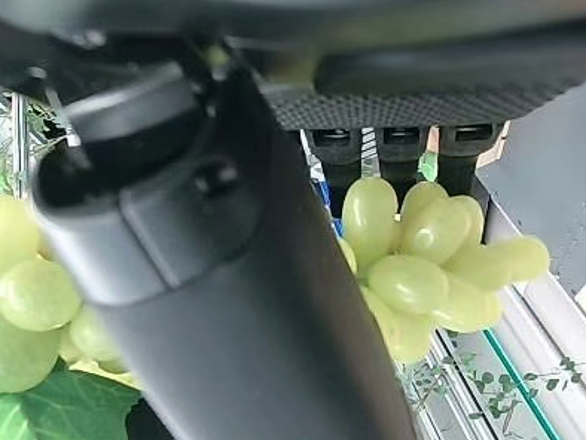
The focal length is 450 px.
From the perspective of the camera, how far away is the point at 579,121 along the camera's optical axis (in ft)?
1.926

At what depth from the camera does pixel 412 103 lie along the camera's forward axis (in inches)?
3.10

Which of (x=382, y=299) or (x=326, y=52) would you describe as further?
(x=382, y=299)

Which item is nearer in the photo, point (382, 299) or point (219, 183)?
point (219, 183)

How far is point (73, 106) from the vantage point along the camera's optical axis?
0.182 feet

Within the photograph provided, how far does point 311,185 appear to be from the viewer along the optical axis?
61mm

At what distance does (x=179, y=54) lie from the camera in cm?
5.4

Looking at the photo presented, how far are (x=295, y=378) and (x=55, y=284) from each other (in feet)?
0.275

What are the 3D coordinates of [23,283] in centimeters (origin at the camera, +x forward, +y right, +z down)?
(11.3, -6.4, 1.5)

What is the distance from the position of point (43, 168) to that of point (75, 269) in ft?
0.043

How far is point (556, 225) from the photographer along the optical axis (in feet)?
2.382

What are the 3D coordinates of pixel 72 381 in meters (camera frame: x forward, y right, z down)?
(0.123, -0.059, 0.043)

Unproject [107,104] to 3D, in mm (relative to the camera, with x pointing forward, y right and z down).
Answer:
(55, -21, -13)

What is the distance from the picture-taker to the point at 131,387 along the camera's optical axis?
13.2 cm

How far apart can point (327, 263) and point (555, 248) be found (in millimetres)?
843

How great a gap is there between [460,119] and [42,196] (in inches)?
2.74

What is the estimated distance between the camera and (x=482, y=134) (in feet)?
0.379

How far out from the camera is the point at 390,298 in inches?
4.43

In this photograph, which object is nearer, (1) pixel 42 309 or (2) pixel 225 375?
(2) pixel 225 375

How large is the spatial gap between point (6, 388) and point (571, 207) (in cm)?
76.2

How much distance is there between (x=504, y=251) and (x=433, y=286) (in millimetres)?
35
